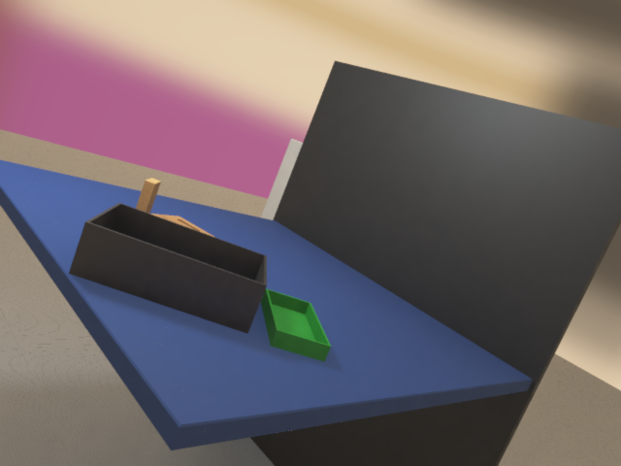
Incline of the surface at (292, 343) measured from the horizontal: 90°
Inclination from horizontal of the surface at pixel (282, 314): 0°
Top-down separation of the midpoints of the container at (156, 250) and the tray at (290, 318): 21 cm
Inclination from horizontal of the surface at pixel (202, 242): 90°
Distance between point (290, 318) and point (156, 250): 28 cm
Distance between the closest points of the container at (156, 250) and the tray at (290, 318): 2 cm
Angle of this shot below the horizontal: 9°
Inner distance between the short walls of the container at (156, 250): 26 cm
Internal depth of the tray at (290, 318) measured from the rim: 2 cm
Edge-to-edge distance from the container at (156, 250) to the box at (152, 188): 23 cm
